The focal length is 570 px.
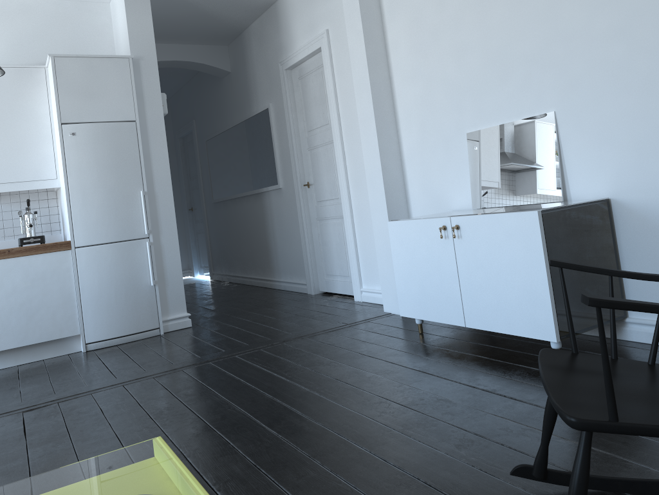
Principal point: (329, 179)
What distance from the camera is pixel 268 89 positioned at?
637 centimetres

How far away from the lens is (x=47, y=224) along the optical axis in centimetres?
502

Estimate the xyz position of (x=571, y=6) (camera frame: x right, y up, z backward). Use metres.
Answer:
(1.29, 0.92, -3.02)

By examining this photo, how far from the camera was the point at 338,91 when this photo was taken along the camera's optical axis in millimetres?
5110

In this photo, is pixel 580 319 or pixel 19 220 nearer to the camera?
pixel 19 220

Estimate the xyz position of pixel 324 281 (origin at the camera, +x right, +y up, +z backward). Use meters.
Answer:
(-0.06, -1.03, -5.76)

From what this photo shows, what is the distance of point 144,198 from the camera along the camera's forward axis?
481 cm

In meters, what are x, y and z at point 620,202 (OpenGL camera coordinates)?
(1.48, -0.12, -2.88)

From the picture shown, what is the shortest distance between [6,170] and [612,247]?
8.61 metres

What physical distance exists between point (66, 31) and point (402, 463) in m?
4.90

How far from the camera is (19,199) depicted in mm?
4933

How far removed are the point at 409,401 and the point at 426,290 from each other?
1021 mm

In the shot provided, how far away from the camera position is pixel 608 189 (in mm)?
2932

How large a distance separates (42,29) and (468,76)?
153 inches

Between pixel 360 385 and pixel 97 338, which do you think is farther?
pixel 97 338

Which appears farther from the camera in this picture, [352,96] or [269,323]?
[352,96]

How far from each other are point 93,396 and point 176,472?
4960mm

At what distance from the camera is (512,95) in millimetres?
3411

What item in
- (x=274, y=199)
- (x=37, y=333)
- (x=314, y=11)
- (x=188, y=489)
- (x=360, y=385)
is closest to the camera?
(x=360, y=385)

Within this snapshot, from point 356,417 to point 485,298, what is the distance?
1.02 m

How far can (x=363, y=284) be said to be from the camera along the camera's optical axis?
5035 millimetres

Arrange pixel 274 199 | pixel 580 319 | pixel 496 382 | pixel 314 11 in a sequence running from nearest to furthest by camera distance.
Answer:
pixel 496 382, pixel 314 11, pixel 274 199, pixel 580 319

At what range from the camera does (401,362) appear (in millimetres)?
3038
